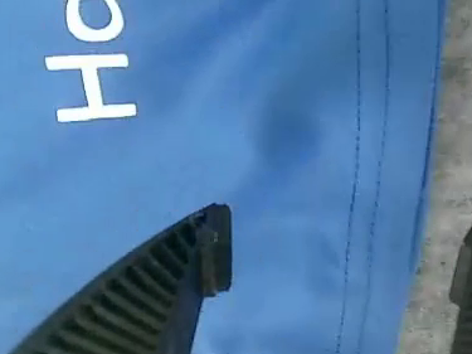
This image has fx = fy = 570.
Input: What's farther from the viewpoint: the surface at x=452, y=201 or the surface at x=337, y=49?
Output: The surface at x=452, y=201, by depth.
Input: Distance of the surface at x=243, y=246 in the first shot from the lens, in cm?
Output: About 17.8 cm.
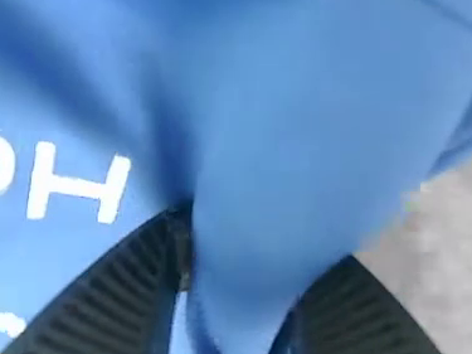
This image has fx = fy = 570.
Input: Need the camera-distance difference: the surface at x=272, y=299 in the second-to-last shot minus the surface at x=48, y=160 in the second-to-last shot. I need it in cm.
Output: Something like 2.6 cm.
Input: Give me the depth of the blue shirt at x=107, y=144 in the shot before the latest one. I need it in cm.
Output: The camera is 15.8 cm from the blue shirt at x=107, y=144 in the shot before the latest one.
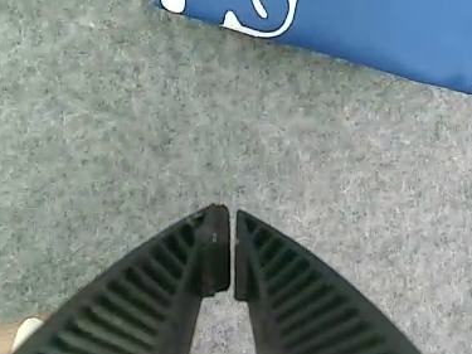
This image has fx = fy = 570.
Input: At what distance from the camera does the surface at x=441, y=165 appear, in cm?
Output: Maybe 27.9 cm.
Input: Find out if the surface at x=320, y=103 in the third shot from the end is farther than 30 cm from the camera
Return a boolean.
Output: false
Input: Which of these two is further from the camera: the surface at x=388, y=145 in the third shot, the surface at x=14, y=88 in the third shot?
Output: the surface at x=388, y=145 in the third shot
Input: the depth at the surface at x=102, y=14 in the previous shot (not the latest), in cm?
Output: Roughly 12.0 cm from the viewpoint.
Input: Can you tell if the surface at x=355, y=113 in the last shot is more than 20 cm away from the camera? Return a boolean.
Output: true
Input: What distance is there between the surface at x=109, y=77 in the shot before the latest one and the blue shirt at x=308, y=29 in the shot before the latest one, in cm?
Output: They're about 4.7 cm apart.
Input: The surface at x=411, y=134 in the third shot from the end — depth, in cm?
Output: That's 15.3 cm.
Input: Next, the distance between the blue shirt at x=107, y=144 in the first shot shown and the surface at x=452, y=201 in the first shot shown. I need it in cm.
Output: Best guess: 10.4 cm.
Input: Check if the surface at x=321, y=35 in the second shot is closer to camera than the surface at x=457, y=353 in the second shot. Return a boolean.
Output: true
